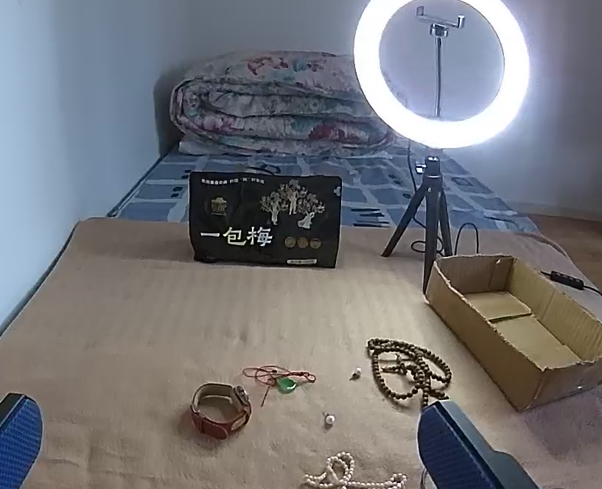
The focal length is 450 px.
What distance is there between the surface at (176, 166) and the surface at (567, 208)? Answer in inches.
77.3 in

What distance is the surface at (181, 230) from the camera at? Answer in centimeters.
82.2 cm

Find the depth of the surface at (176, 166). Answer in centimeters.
128.3 cm

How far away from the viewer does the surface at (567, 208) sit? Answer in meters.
2.111 m

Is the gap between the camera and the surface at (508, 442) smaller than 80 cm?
yes

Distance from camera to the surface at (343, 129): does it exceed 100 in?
no

